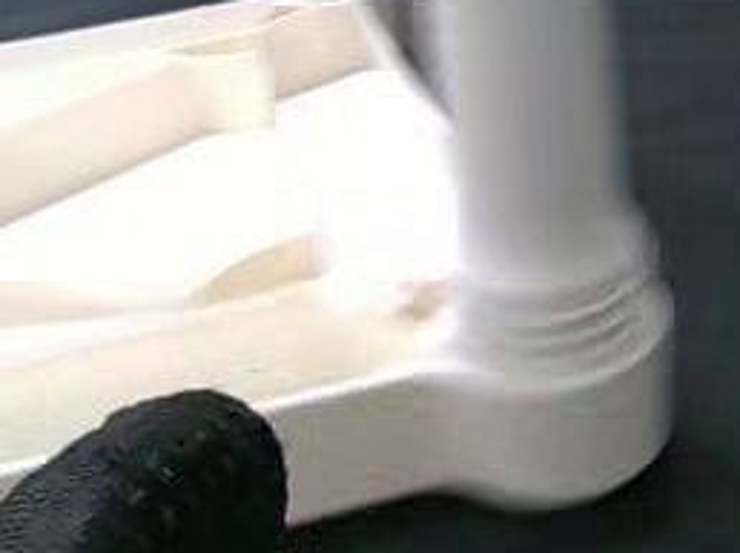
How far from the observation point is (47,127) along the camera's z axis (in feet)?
1.443

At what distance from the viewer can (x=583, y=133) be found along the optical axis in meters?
0.246

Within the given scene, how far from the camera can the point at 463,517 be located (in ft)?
0.937

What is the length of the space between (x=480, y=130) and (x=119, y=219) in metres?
0.203

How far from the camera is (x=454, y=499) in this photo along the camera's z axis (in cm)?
29.1

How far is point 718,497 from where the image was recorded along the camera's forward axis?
0.899ft

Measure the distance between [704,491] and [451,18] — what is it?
0.130 m

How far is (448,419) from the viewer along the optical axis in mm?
277

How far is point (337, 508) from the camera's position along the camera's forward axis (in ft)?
0.941

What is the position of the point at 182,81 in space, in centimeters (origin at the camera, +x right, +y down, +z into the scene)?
(-7.1, -7.5, 46.9)

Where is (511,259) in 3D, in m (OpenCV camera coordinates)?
(0.031, -0.004, 0.257)

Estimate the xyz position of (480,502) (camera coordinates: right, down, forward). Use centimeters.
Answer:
(2.7, 5.6, 28.8)

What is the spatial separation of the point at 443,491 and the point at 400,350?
0.037 meters

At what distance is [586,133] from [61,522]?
0.189m

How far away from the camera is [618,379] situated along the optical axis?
0.865 feet

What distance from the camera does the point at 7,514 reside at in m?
0.079
